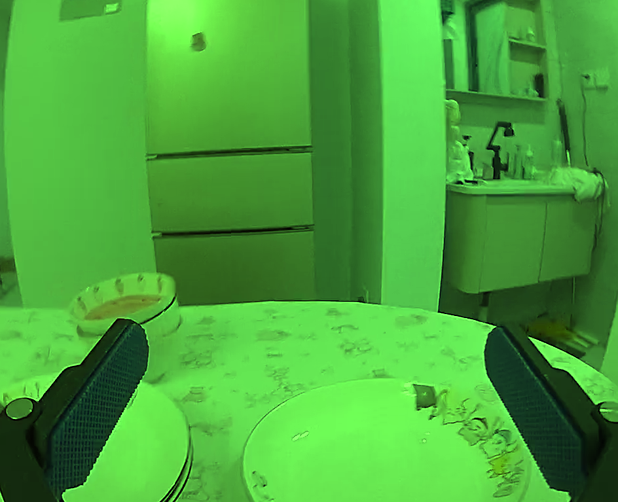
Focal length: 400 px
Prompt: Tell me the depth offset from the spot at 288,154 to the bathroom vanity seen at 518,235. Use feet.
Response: roughly 0.8 feet

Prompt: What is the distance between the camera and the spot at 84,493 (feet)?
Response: roughly 0.7 feet

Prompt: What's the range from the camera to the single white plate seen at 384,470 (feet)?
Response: roughly 0.9 feet

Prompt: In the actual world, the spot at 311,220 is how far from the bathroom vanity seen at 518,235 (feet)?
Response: roughly 2.8 feet

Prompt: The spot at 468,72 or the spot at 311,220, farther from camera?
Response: the spot at 468,72

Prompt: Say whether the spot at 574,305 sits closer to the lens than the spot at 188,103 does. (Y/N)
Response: N

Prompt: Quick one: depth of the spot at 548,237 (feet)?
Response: roughly 4.8 feet

